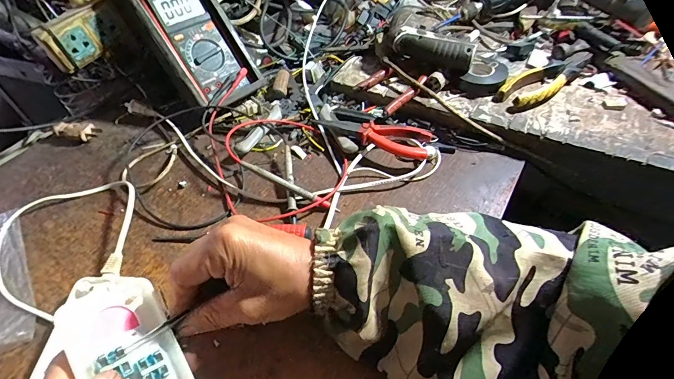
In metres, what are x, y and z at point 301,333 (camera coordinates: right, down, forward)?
(-0.031, 0.125, 0.313)

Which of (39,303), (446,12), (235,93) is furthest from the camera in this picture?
(446,12)

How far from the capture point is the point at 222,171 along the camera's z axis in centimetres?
46.2

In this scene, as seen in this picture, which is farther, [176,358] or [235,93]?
[235,93]

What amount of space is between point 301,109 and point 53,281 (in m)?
0.356

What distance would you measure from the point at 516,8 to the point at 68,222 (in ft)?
2.462

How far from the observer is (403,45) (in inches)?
20.35

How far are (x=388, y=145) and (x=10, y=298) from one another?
0.426m

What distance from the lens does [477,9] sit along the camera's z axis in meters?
0.627

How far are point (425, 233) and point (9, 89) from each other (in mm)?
1127

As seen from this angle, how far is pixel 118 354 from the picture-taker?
0.239 meters

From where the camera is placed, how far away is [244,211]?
41.7 centimetres

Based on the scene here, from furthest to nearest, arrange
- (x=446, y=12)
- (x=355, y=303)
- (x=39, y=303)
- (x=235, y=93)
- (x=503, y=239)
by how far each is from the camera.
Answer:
1. (x=446, y=12)
2. (x=235, y=93)
3. (x=39, y=303)
4. (x=503, y=239)
5. (x=355, y=303)

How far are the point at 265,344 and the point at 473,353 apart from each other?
6.79 inches

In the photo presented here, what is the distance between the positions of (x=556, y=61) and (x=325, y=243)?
0.465m

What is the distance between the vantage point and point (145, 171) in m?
0.470

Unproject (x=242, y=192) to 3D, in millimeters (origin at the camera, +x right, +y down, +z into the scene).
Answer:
(-113, 4, 429)

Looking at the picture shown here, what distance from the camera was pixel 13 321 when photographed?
33.5 centimetres

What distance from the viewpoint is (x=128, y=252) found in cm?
38.6

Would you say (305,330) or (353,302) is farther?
(305,330)

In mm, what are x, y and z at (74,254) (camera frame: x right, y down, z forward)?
(-283, 70, 389)

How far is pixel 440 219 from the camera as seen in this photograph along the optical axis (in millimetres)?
307

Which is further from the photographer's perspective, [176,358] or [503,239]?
[503,239]
